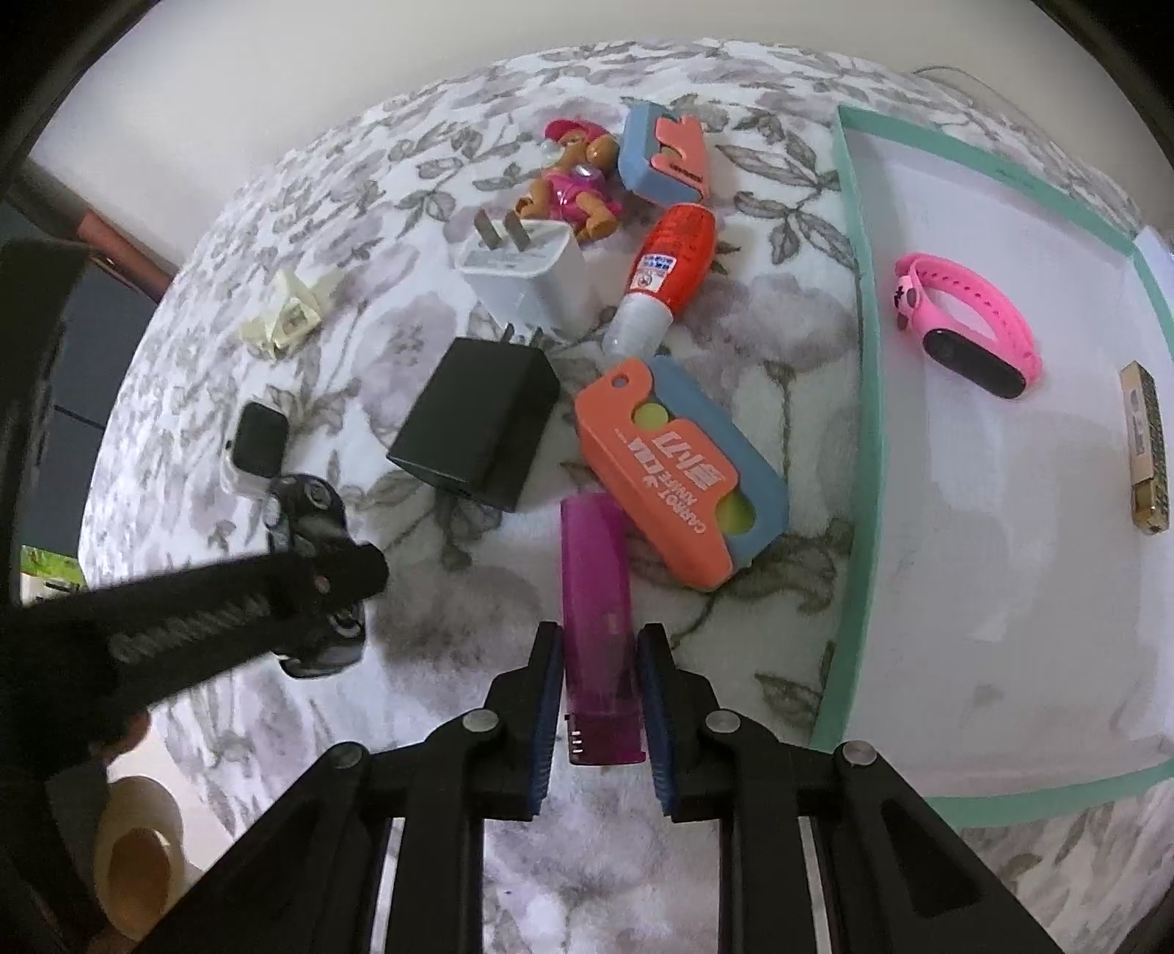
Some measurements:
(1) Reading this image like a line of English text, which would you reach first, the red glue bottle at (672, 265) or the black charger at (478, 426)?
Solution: The black charger.
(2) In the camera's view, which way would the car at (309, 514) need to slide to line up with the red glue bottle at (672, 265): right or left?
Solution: Right.
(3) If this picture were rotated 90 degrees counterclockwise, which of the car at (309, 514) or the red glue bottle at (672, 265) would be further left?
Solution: The red glue bottle.
